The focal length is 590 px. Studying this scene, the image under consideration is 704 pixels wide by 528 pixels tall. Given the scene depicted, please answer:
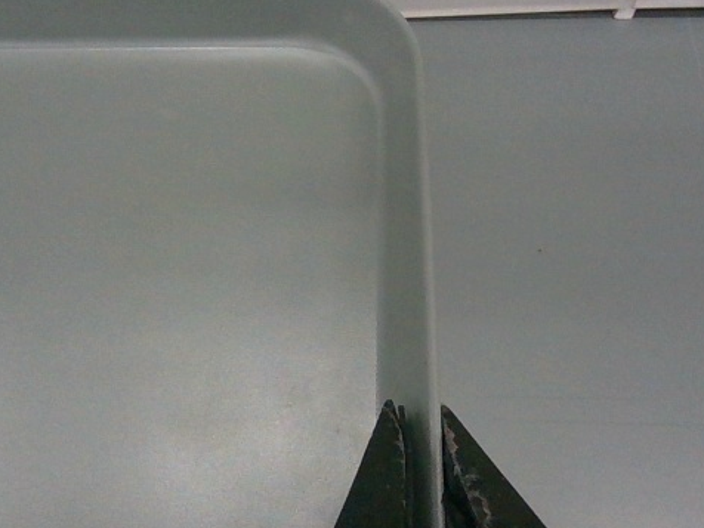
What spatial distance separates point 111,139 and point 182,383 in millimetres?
65

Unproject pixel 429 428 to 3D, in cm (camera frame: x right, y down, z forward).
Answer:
(1.1, 2.3, 8.4)

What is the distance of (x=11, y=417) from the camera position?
107mm

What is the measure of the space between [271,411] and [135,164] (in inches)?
2.68

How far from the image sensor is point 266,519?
3.87 inches

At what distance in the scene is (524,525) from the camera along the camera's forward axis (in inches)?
2.75

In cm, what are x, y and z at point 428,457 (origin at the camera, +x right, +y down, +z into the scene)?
(1.1, 2.7, 8.2)

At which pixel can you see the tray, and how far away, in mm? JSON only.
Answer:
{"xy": [124, 249], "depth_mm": 126}

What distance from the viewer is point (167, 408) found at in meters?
0.107

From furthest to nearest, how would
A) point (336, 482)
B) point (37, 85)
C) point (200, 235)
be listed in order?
point (37, 85)
point (200, 235)
point (336, 482)

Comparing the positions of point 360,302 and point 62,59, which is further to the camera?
point 62,59

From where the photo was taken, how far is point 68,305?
0.118m

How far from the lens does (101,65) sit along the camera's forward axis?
0.500ft

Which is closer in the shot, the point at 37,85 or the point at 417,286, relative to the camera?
the point at 417,286

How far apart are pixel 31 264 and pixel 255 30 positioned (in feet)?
0.256

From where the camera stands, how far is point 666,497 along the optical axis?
32.97 inches

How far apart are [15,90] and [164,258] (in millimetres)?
66

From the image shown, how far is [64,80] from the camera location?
0.150 meters
